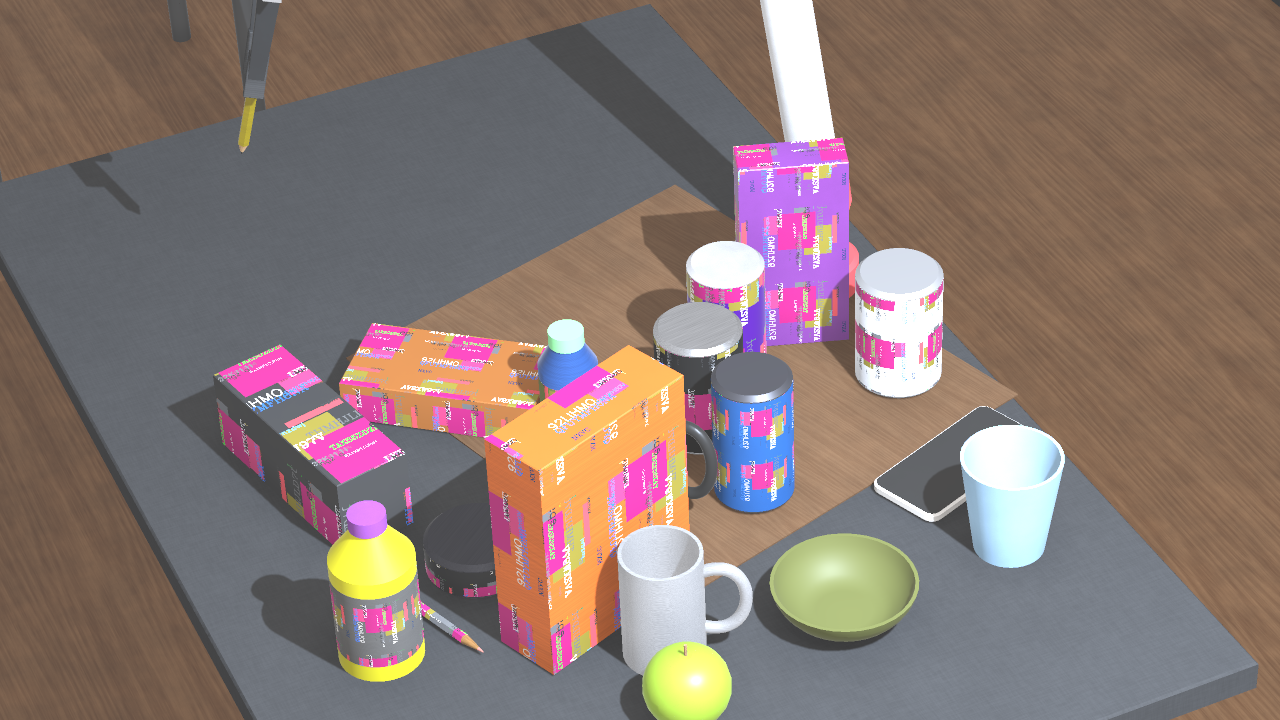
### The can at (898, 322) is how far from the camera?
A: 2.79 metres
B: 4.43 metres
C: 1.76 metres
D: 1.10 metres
A: 2.79 metres

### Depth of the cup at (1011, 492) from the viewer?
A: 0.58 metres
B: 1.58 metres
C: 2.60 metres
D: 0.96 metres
C: 2.60 metres

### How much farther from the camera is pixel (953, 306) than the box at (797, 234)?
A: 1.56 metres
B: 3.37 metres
A: 1.56 metres

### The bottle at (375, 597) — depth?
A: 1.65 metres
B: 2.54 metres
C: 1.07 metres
B: 2.54 metres

